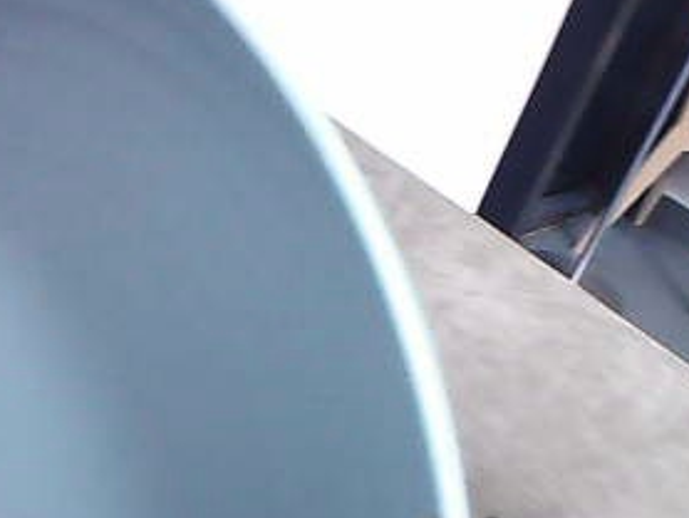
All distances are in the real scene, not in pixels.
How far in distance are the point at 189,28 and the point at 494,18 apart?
133.4cm

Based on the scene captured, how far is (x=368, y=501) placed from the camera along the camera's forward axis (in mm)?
146

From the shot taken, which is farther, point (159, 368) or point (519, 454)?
point (519, 454)

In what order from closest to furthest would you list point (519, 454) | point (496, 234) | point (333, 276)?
point (333, 276) < point (519, 454) < point (496, 234)

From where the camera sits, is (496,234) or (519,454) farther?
(496,234)

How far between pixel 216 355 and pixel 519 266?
74.2 centimetres

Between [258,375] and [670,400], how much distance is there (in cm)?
68.3

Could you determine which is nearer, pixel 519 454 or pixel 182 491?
pixel 182 491

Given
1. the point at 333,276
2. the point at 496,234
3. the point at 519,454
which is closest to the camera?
the point at 333,276

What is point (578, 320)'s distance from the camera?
843 mm

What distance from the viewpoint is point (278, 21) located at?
1.08 m

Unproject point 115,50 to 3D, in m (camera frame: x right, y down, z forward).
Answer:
(-0.031, -0.028, 0.161)

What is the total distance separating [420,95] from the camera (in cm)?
138.1

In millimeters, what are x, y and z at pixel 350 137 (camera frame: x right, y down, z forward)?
(6, -105, 990)

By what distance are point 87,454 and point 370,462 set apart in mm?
51

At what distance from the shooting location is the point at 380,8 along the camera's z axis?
1.22 meters

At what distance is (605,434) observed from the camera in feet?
2.34

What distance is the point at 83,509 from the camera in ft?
0.57

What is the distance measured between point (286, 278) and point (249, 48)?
0.099ft

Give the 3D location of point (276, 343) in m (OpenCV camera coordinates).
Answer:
(-0.009, 0.012, 0.154)

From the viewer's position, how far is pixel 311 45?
1.14 m

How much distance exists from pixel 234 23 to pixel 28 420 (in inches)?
2.82

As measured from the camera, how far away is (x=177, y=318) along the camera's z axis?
16.4cm
